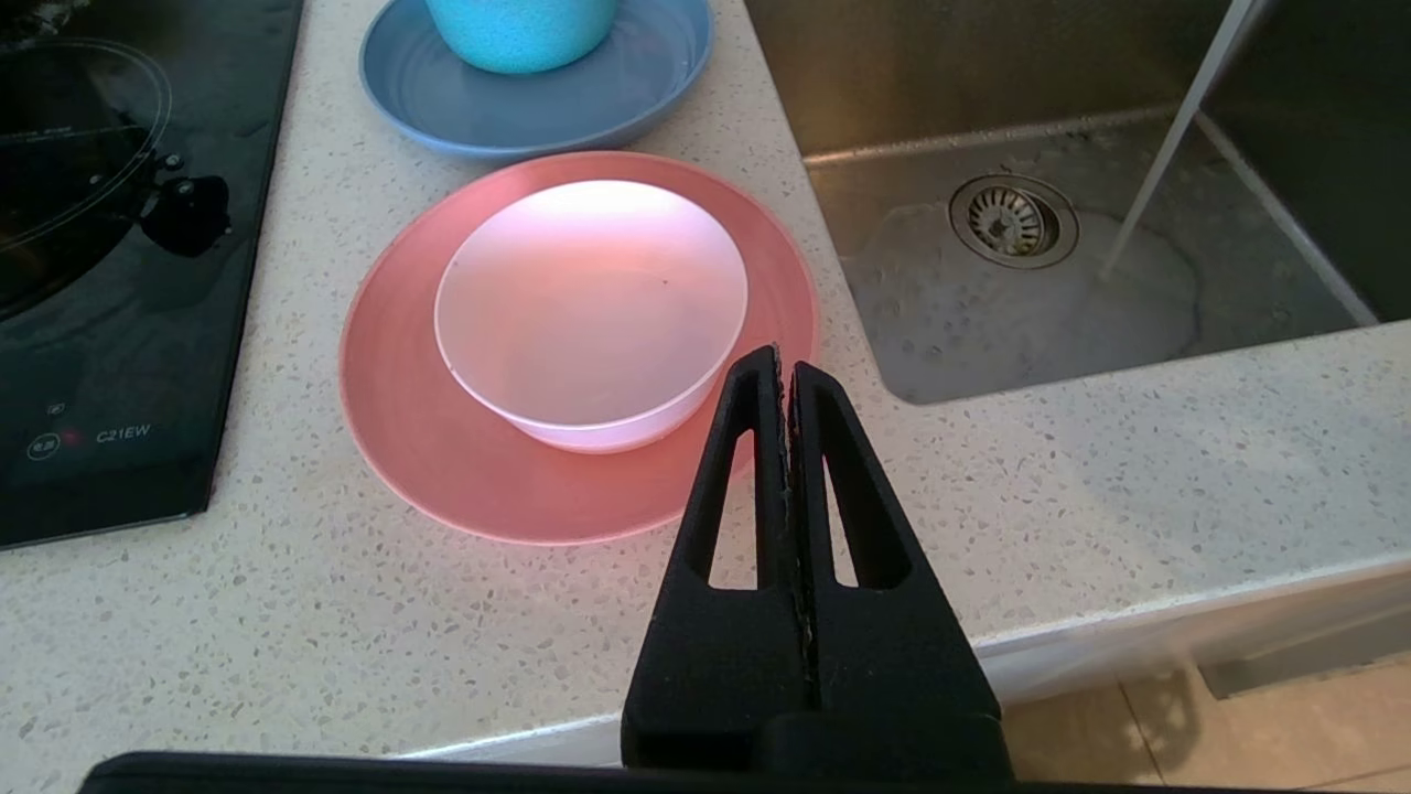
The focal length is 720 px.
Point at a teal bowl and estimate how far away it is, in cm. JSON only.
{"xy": [516, 36], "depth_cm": 39.1}
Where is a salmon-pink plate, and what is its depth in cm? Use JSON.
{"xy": [521, 492], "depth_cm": 28.4}
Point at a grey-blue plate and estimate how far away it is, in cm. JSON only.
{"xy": [585, 106], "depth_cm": 40.6}
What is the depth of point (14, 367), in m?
0.334
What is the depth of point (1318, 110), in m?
0.610
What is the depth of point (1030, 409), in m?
0.317
